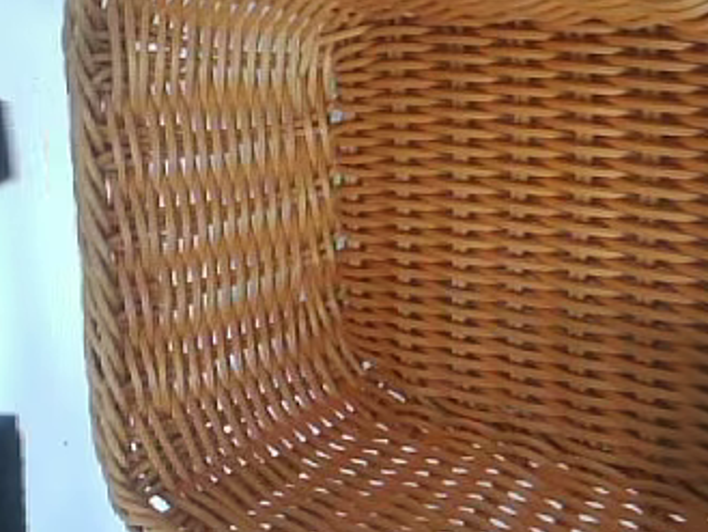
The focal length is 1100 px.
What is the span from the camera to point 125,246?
12.95 inches

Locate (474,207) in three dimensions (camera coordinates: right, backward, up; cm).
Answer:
(3.5, -31.4, 1.6)

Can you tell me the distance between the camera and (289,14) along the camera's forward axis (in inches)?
13.03

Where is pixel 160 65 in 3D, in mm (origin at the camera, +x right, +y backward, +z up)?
(-56, -322, 58)

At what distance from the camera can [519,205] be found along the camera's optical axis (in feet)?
0.992

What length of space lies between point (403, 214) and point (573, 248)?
2.48 inches

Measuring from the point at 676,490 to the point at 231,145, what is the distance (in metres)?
0.162

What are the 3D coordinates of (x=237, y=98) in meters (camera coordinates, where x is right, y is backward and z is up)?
(-0.035, -0.337, 0.051)

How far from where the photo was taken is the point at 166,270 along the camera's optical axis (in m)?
0.337

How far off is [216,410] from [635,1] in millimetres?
185

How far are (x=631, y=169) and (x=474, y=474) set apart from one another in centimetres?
9.9

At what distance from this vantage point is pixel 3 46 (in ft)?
1.757

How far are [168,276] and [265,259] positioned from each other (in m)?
0.032

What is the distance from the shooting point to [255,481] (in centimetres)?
33.8

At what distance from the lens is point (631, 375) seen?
11.46 inches

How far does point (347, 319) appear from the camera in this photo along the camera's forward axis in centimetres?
36.6

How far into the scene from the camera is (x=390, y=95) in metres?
0.330
